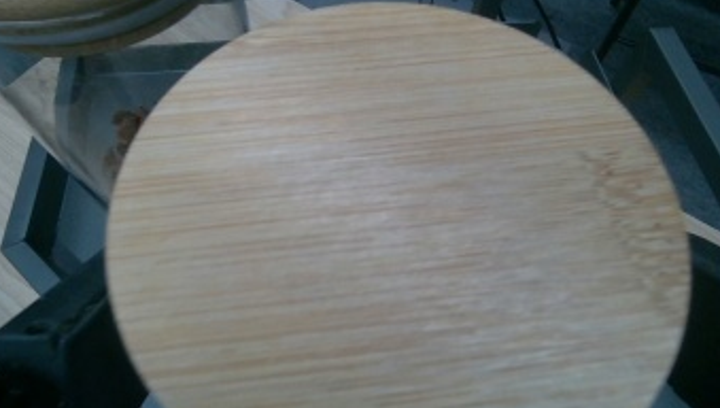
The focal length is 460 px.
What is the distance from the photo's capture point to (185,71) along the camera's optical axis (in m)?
0.104

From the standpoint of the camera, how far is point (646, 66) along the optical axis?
9.09 inches

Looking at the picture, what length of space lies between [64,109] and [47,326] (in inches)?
2.45

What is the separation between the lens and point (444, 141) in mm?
57

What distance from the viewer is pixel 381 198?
0.178 feet

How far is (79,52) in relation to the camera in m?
0.088

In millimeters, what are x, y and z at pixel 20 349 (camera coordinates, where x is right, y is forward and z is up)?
(-43, 58, -18)

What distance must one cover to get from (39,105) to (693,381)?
139 millimetres

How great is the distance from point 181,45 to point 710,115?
217 mm

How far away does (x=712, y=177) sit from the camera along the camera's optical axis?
19.8cm

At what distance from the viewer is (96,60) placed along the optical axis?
9.1 cm

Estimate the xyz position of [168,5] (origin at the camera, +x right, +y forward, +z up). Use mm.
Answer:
(-37, 88, 38)

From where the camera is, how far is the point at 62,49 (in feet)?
0.282

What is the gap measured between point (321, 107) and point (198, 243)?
0.022 meters

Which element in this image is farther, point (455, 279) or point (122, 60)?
point (122, 60)

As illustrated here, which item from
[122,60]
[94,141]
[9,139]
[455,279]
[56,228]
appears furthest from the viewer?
[9,139]

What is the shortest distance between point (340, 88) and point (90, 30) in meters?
0.056

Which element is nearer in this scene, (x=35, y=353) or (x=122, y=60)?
(x=35, y=353)

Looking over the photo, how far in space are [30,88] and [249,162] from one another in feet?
0.239

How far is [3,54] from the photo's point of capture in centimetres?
8.6

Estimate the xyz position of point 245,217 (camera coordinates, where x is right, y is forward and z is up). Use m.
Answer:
(-0.013, 0.052, -0.002)

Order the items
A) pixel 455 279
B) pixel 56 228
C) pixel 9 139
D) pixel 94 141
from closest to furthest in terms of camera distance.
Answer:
1. pixel 455 279
2. pixel 94 141
3. pixel 56 228
4. pixel 9 139
